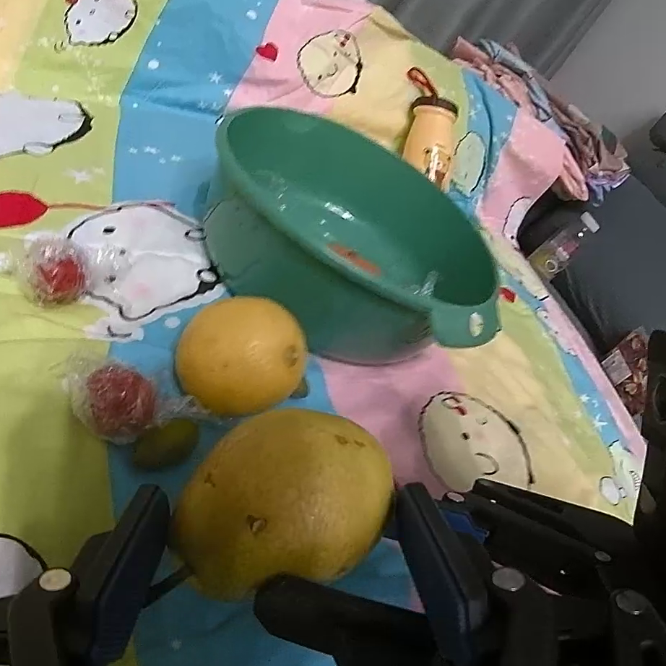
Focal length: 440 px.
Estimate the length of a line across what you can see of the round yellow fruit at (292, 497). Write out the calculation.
Physical size: about 6.0 cm
Edges: (173, 521), (392, 477)
Size in pixels = sqrt((392 - 173)^2 + (521 - 477)^2) = 223 px
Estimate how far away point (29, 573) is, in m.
0.123
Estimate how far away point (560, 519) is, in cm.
14.3
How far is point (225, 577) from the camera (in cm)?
10.2
